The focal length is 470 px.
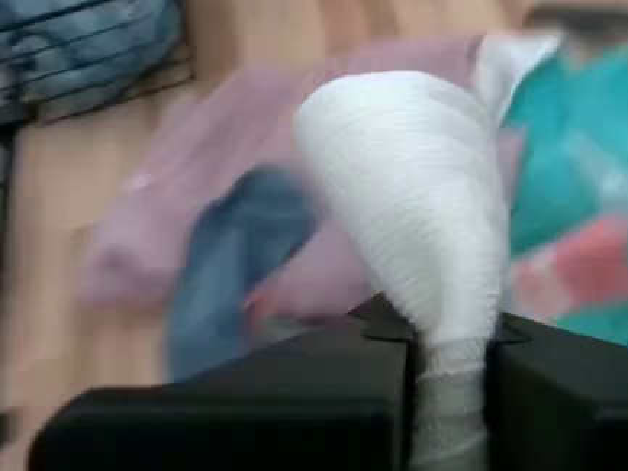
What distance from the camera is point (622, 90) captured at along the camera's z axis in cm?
34.1

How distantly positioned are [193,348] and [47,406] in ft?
0.541

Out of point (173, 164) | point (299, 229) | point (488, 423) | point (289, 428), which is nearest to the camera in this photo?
point (289, 428)

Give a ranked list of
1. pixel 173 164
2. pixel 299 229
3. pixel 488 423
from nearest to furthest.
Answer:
pixel 488 423, pixel 299 229, pixel 173 164

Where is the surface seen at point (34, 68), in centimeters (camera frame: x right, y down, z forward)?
(-26.0, -15.7, 47.1)

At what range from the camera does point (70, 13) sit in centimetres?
43.3

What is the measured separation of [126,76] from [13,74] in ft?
0.334

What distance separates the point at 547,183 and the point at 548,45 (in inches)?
5.14

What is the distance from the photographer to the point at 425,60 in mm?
367

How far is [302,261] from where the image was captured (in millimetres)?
306

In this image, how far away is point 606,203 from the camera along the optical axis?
0.262 m

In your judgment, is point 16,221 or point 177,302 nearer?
point 177,302

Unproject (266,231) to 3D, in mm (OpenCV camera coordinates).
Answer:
(-30, -3, 312)

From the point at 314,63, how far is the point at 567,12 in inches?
9.99

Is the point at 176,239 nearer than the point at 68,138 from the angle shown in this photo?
Yes

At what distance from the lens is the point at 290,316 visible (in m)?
0.316

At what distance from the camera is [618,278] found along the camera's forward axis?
0.783ft

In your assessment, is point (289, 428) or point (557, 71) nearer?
point (289, 428)

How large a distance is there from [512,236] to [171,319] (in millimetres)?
230

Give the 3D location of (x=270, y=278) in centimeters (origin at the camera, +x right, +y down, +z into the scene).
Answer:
(-2.8, 2.9, 31.7)

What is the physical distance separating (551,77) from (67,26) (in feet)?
1.384

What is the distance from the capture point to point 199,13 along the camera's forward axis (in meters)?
0.536

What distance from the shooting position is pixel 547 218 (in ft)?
0.911
